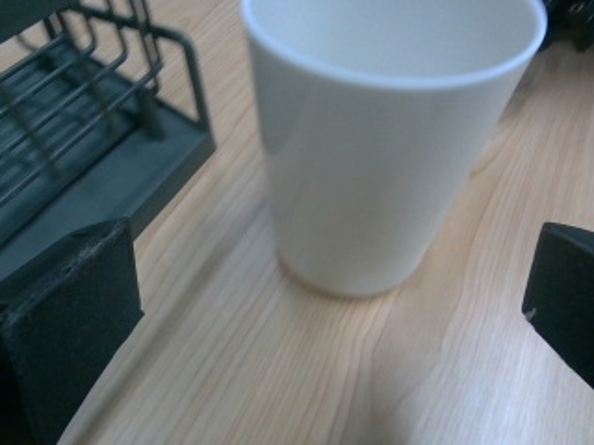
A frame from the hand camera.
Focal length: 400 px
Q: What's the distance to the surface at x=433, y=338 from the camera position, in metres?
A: 0.152 m
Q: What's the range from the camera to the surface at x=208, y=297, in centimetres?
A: 16.4 cm
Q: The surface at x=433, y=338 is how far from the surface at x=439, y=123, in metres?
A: 0.090 m
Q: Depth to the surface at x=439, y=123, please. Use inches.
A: 3.8 in
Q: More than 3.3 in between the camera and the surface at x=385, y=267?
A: yes
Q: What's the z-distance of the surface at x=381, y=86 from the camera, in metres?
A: 0.087 m
